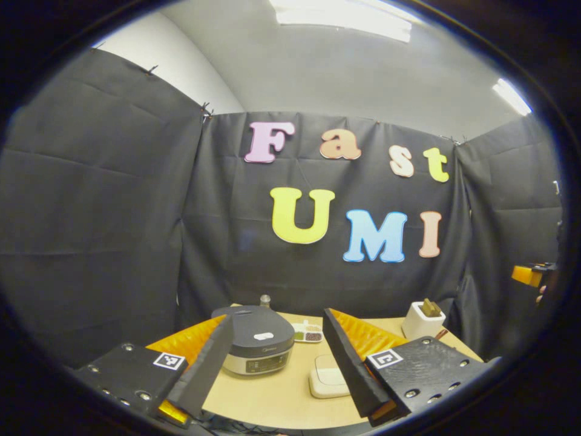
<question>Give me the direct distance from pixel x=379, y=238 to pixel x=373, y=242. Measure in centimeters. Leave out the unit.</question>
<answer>4.5</answer>
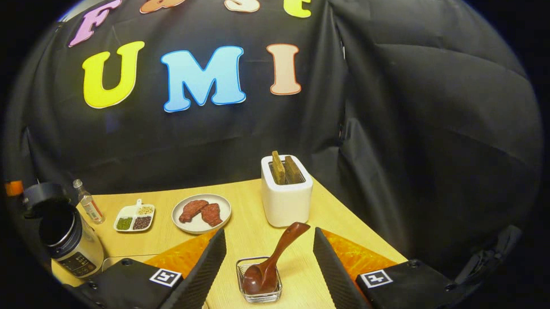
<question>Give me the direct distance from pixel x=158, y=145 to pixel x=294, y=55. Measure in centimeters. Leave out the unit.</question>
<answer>79.7</answer>
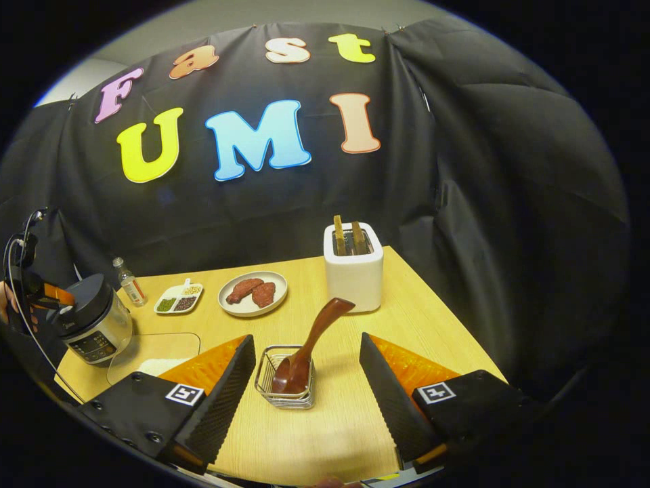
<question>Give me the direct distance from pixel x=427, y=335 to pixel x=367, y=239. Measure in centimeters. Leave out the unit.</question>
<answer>27.1</answer>
